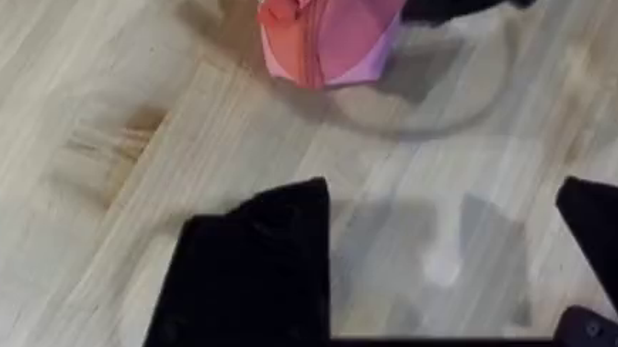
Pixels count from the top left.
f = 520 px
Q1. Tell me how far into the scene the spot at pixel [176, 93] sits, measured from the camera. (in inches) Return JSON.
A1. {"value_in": 13.4}

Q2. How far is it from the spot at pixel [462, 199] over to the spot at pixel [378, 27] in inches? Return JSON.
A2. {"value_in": 4.9}

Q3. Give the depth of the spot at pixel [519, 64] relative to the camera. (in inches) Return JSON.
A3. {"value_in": 13.9}

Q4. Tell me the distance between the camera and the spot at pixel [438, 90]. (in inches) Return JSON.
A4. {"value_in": 13.7}

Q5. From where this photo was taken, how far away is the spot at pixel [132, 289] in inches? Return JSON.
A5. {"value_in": 12.8}

